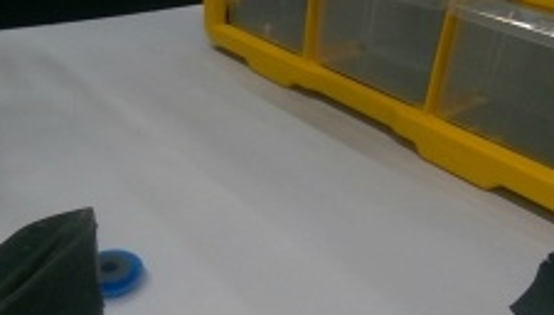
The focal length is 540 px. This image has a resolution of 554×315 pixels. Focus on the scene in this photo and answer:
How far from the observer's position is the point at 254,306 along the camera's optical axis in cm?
23.0

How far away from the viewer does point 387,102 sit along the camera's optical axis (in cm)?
37.9

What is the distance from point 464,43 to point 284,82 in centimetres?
16.4

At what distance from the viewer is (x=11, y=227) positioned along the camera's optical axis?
0.268m

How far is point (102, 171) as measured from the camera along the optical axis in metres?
0.321

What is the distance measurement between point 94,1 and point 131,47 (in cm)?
18.1

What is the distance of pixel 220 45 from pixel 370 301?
364 mm

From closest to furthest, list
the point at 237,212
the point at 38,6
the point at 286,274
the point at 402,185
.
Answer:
1. the point at 286,274
2. the point at 237,212
3. the point at 402,185
4. the point at 38,6

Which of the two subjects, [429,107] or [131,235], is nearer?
[131,235]

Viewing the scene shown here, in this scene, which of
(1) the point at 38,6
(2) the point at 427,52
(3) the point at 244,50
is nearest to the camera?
(2) the point at 427,52

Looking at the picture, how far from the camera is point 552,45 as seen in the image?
27.8 centimetres

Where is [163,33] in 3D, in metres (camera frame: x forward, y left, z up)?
(0.569, 0.118, 0.128)

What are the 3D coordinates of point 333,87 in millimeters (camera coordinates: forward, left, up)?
(416, -43, 53)

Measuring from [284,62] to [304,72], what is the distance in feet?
0.076

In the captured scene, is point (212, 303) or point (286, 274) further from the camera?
point (286, 274)

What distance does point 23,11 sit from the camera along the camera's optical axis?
2.004ft

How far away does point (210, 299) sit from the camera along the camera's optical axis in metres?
0.232

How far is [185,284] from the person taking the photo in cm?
23.9

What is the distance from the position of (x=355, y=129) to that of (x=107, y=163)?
177mm

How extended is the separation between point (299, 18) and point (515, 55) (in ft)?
0.612

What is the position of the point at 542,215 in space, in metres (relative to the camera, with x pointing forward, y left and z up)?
(0.309, -0.153, -0.034)

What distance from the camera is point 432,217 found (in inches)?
11.78

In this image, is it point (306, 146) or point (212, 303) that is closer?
point (212, 303)
